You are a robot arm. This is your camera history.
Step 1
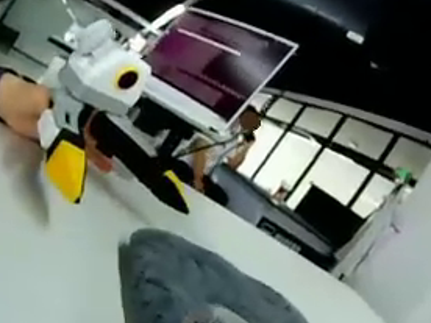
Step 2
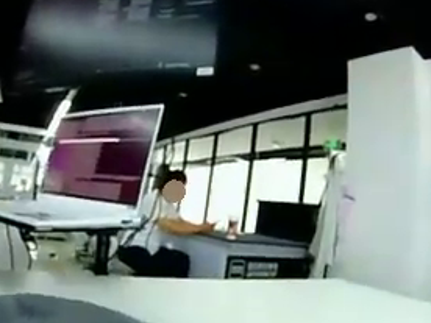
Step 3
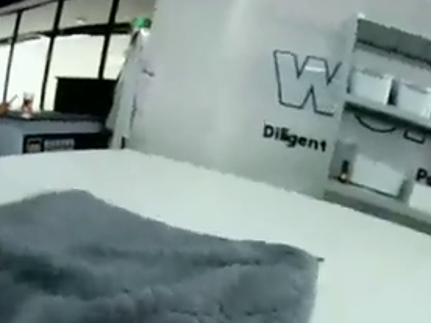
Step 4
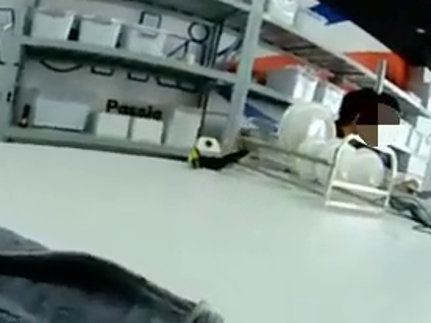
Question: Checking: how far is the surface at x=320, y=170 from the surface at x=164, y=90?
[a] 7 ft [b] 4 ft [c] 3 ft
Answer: [a] 7 ft

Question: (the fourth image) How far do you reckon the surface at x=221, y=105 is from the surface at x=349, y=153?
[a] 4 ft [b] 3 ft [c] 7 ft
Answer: [c] 7 ft

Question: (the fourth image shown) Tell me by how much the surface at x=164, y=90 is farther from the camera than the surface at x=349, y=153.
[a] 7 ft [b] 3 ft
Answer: [a] 7 ft

